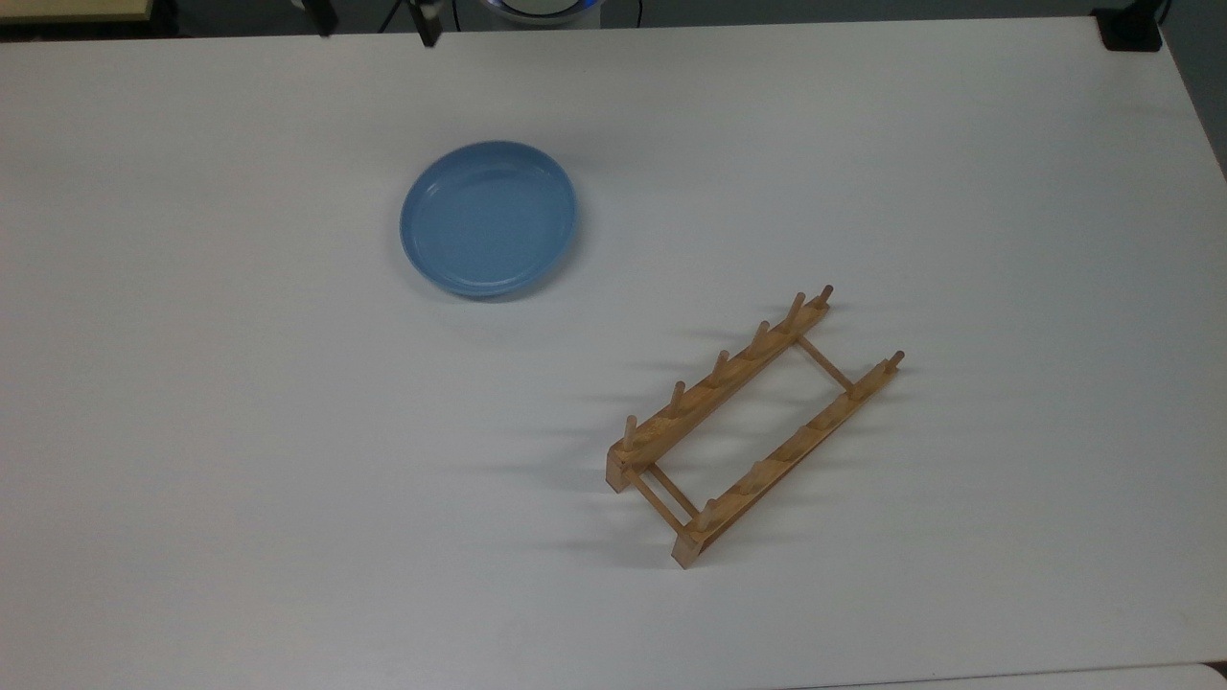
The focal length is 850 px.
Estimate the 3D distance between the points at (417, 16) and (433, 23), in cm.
1.4
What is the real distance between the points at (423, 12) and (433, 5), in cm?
1.1
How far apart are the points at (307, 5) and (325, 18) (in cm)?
2.1
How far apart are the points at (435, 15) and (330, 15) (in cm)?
10.0
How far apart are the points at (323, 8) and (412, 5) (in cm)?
9.6
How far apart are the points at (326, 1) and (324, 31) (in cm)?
2.2
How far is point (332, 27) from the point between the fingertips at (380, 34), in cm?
4.3
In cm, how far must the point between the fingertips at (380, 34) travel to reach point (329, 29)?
4.3
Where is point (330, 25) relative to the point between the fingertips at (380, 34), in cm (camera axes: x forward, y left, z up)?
0.8, 4.2, 1.0
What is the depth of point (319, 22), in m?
0.661
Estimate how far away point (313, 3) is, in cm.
65.0
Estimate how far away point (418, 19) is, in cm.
62.5
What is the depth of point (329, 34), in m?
0.674
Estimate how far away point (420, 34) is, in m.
0.637
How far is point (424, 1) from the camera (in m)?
0.614
